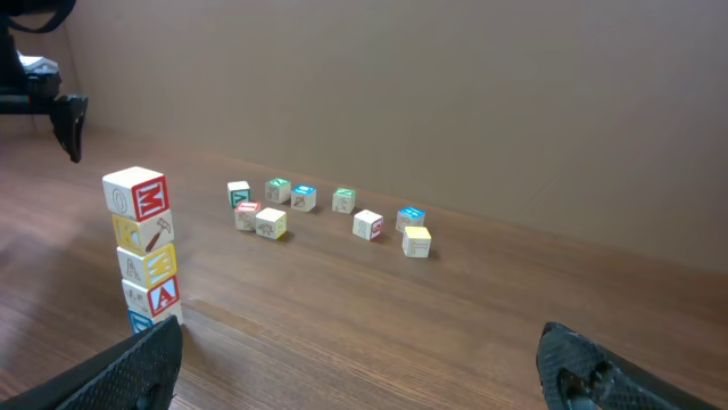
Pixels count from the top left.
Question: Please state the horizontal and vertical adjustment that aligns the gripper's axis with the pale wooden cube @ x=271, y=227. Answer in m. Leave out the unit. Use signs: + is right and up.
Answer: (-0.121, -0.160)

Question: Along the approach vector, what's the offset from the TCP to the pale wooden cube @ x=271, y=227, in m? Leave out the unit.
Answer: 0.360

